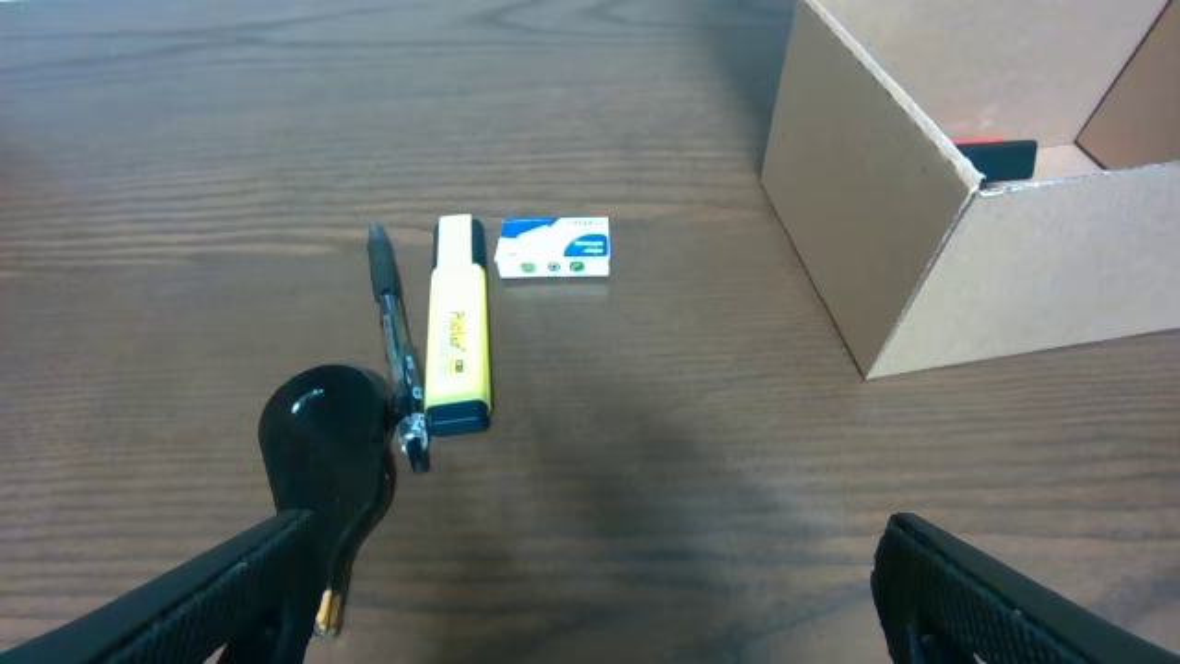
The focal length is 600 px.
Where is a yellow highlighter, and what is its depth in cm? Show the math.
Pixel: (456, 332)
Opposite edges: (429, 326), (488, 324)
Apparent span = sqrt((488 - 429)**2 + (326 - 324)**2) = 59 px
Actual span ~ 2.5 cm
Distance = focal length * actual span / apparent span = 600 * 2.5 / 59 = 25.4 cm
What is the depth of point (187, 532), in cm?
21.6
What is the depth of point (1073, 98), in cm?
31.8
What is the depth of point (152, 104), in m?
0.397
